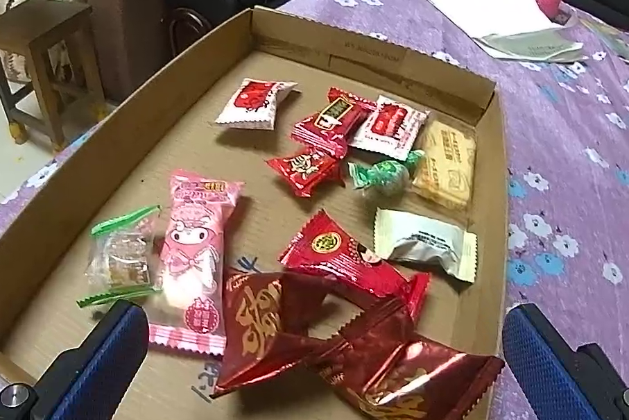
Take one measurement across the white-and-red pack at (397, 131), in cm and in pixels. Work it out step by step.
True span: about 3.5 cm
Endpoints: (364, 120), (416, 138)
Span in pixels = sqrt((416 - 364)^2 + (138 - 120)^2) = 55 px
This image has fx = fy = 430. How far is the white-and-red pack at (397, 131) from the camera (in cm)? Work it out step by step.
Distance = focal length * true span / span in pixels = 430 * 3.5 / 55 = 27.4 cm
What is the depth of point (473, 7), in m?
0.483
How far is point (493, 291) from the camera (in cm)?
18.0
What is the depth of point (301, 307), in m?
0.173
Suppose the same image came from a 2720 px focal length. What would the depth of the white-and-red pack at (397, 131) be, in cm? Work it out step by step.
Distance = focal length * true span / span in pixels = 2720 * 3.5 / 55 = 173.1 cm
